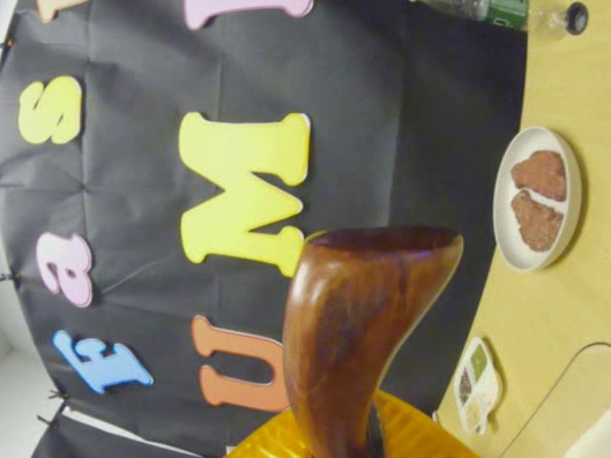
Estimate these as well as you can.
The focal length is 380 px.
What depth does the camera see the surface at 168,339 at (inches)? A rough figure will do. 34in
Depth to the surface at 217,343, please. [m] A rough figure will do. 0.85m
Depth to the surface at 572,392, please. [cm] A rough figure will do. 30cm
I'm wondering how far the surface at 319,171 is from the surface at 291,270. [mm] 247mm
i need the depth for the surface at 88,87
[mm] 742mm
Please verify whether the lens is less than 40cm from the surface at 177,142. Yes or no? no
